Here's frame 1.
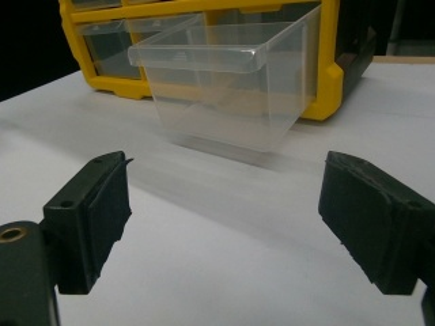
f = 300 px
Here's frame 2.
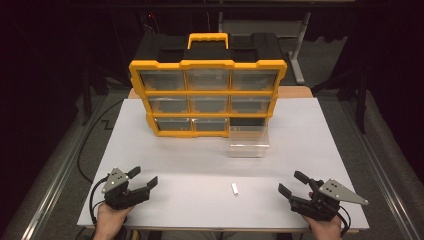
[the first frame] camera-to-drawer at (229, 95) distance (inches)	8.4
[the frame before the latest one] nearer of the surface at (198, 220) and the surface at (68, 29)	surface at (198, 220)
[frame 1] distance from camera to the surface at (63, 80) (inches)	22.2
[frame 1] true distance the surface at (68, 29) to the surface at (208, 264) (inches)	16.7
